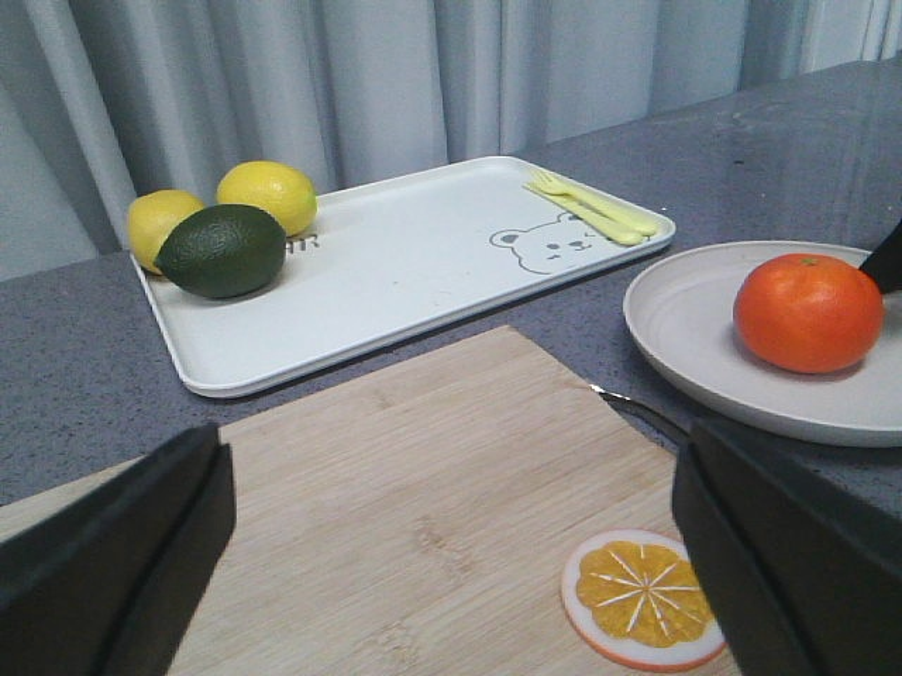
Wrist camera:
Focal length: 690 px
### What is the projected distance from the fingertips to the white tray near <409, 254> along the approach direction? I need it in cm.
43.1 centimetres.

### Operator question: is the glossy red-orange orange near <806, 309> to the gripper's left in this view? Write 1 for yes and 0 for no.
0

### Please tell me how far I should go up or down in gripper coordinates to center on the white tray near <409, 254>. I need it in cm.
Down: 7.9 centimetres.

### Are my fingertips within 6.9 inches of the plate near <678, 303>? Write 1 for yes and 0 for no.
0

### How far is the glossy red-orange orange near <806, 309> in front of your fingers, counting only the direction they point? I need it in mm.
241 millimetres.

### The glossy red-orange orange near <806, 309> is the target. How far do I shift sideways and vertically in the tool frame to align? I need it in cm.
Right: 18.8 centimetres; down: 5.5 centimetres.

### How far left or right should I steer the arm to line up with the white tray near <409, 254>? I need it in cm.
Left: 2.7 centimetres.

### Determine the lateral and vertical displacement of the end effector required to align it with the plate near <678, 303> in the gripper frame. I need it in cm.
Right: 15.1 centimetres; down: 8.2 centimetres.

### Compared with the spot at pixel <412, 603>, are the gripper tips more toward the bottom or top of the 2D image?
Top.

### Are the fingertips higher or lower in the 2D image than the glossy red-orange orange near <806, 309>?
Lower.

